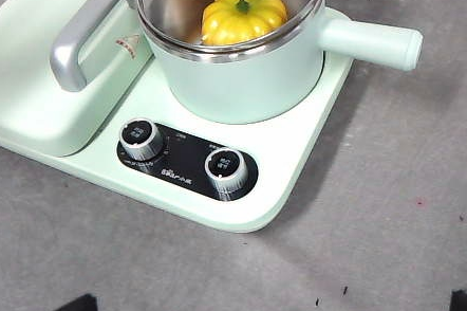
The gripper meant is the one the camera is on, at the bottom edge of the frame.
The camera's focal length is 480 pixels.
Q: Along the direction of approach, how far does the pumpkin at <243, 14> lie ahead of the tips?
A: 14 in
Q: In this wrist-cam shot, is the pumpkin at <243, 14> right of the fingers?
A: no
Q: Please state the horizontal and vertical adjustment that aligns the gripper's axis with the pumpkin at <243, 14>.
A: left: 1 in and up: 3 in
